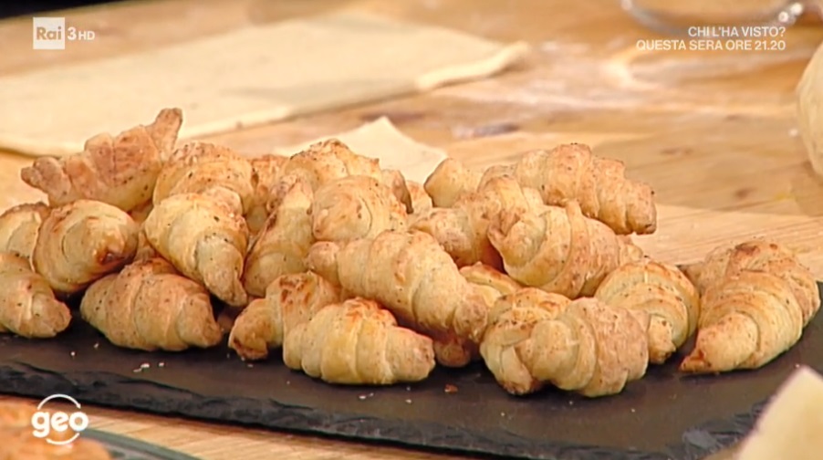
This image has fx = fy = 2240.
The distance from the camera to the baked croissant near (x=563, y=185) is 36.4 inches.
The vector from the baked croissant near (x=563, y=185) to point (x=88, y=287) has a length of 7.9 inches.
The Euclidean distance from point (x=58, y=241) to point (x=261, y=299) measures 3.5 inches.
